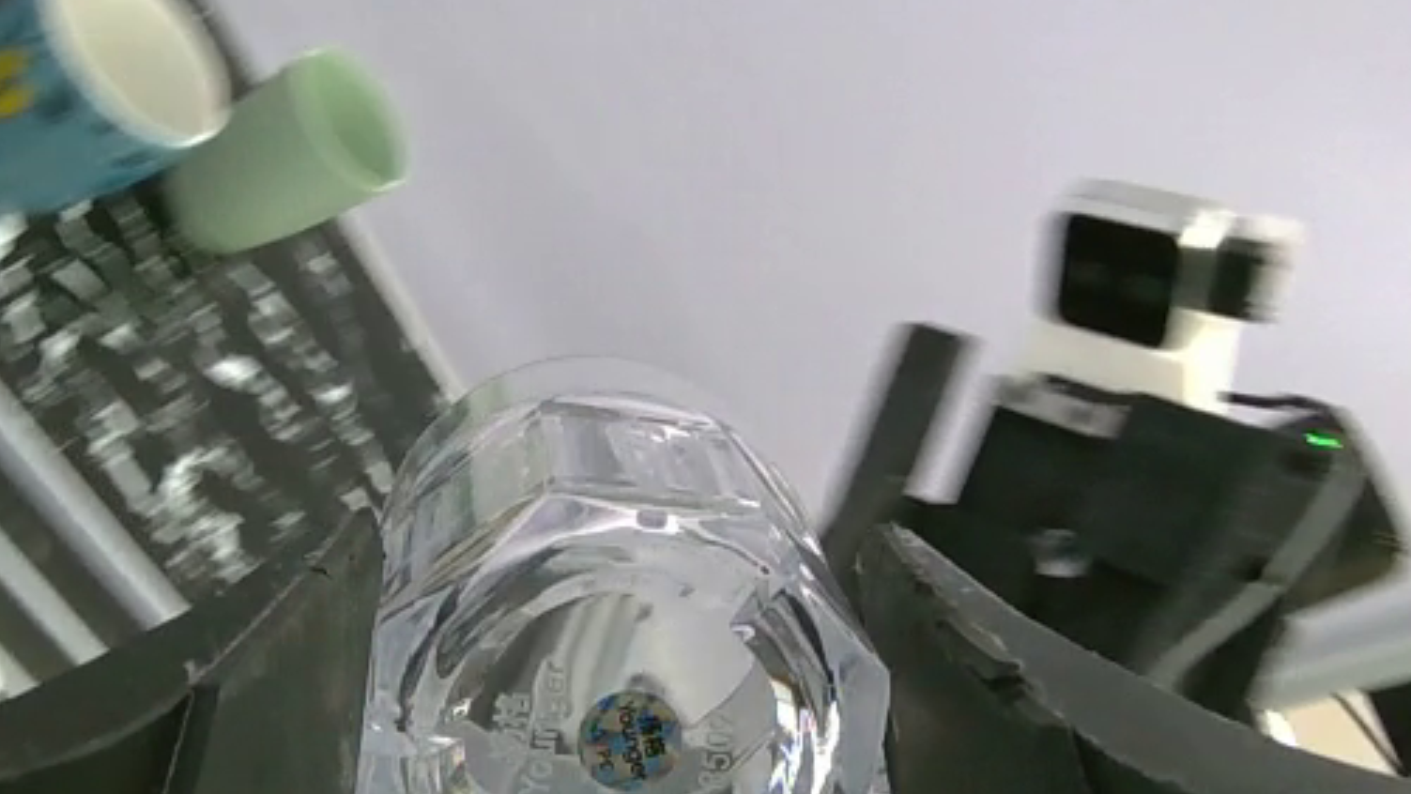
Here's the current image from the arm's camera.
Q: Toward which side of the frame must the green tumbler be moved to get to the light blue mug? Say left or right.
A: Left.
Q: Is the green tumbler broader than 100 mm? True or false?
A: False.
